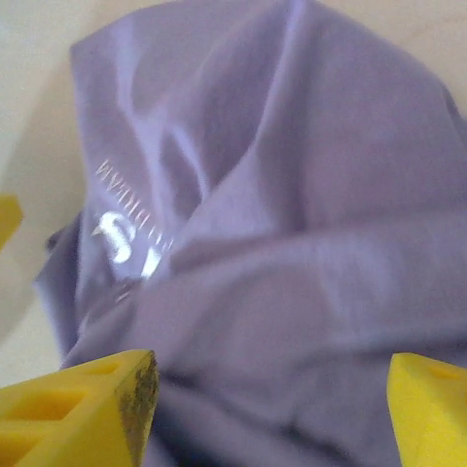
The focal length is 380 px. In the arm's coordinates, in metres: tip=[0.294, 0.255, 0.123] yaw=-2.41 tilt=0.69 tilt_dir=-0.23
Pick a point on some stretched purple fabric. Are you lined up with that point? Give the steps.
Stretched purple fabric: pixel (299, 218)
Spot straight below the gripper: (327, 339)
Gap right in the image ~ -0.009 m
Gap up in the image ~ 0.043 m
Image right, in the arm's axes = (cos(yaw), sin(yaw)) = (cos(-2.41), sin(-2.41)) = (-0.744, -0.668)
Image up, in the arm's axes = (-sin(yaw), cos(yaw)) = (0.668, -0.744)
Move = gap right * image right + gap up * image up = -0.009 * (-0.744, -0.668) + 0.043 * (0.668, -0.744) = (0.035, -0.026) m
Target = tip + move = (0.294, 0.255) + (0.035, -0.026) = (0.329, 0.229) m
Length of the move = sqrt(0.035**2 + (-0.026)**2) = 0.044 m
Lined up (within 0.02 m)? 0.044 >= 0.02, so no
